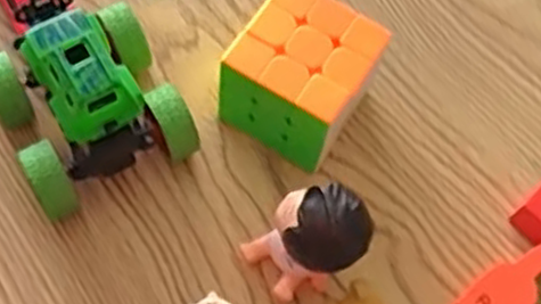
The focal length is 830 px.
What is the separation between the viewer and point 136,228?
0.382m

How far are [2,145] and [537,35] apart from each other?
0.278 metres

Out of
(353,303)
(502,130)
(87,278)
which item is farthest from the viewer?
(502,130)

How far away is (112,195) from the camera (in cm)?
38.2

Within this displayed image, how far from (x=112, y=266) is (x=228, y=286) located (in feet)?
0.177

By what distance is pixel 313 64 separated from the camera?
1.172 feet

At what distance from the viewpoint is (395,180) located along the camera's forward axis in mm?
403

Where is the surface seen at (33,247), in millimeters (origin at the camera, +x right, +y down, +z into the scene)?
(-108, 43, 376)

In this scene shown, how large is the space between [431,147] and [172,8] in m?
0.150

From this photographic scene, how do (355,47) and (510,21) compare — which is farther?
(510,21)

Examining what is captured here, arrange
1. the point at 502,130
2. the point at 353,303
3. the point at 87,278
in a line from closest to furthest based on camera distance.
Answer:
the point at 353,303, the point at 87,278, the point at 502,130

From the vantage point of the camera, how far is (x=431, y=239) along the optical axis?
15.47 inches

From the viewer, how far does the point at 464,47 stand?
1.426 ft

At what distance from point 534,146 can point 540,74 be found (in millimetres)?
40

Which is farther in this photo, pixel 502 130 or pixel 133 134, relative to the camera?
pixel 502 130

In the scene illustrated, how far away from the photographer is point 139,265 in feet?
1.245

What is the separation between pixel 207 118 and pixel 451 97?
12.4 centimetres

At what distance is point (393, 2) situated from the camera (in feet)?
1.440

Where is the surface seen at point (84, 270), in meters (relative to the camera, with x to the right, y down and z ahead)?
(-0.085, 0.054, 0.377)

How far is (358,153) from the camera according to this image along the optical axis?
15.98 inches

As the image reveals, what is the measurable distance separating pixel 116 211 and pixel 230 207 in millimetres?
53

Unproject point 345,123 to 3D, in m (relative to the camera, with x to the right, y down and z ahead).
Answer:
(0.037, -0.014, 0.409)

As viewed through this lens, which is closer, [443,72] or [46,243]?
[46,243]
